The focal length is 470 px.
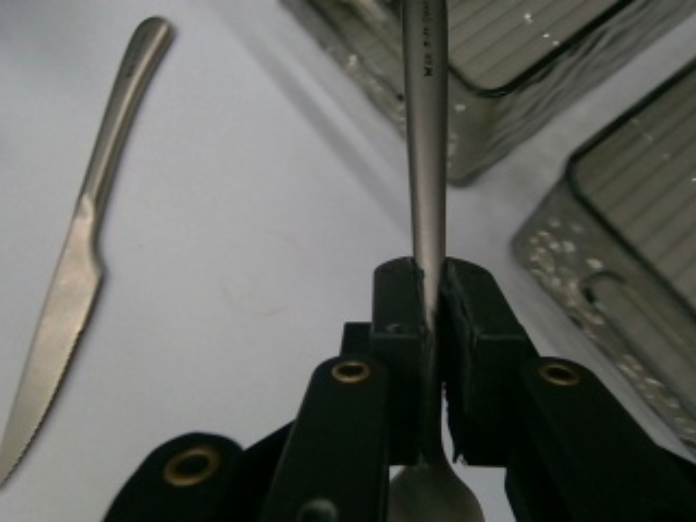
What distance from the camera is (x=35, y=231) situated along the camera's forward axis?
23.3 centimetres

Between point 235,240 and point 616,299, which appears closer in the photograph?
point 616,299

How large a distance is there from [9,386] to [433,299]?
21.0 centimetres

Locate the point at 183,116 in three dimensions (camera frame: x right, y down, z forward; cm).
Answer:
(-8.1, -7.2, 24.2)

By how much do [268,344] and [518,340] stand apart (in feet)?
0.493

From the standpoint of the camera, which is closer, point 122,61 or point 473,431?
point 473,431

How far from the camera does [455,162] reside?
0.666 feet

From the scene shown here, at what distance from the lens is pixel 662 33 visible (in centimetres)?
22.7

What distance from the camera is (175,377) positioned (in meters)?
0.208

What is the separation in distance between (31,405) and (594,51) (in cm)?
27.3

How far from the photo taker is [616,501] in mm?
46

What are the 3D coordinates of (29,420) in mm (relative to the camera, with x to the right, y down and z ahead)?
(-135, 68, 209)

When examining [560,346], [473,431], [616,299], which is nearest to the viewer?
[473,431]

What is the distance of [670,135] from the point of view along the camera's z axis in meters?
0.218

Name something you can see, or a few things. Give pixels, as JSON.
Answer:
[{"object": "metal utensil", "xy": [425, 142]}]

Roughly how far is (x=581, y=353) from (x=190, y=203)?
19.0 cm

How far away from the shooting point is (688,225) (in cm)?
20.7

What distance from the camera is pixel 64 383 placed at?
0.697ft
